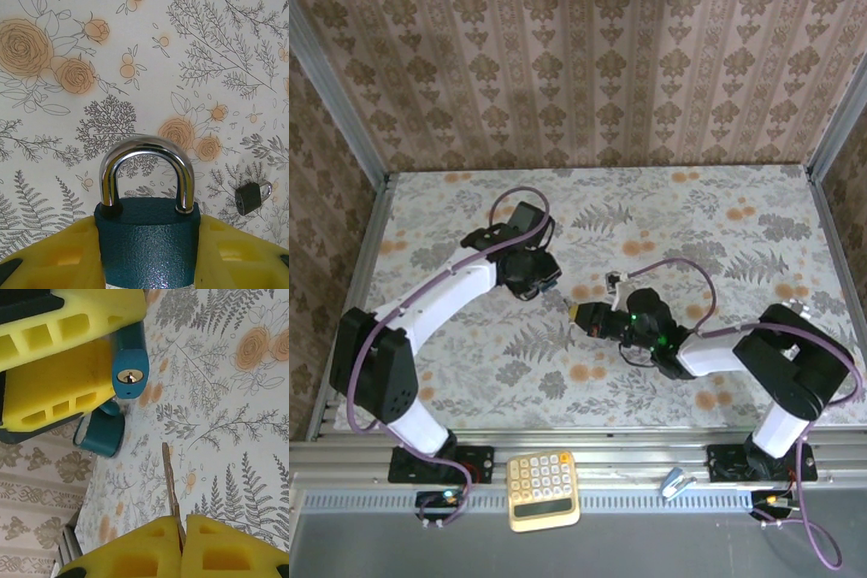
| farther from viewpoint pixel <94, 517> vs pixel <249, 396> | Pixel <94, 517> |
| pixel <238, 364> distance from pixel <2, 565> | 0.611 metres |
| pixel <238, 364>/pixel <116, 347> farther from lens | Pixel <238, 364> |
| pixel <2, 565> distance to camera | 0.640 metres |
| pixel <49, 485> z distance from camera | 0.649 metres |
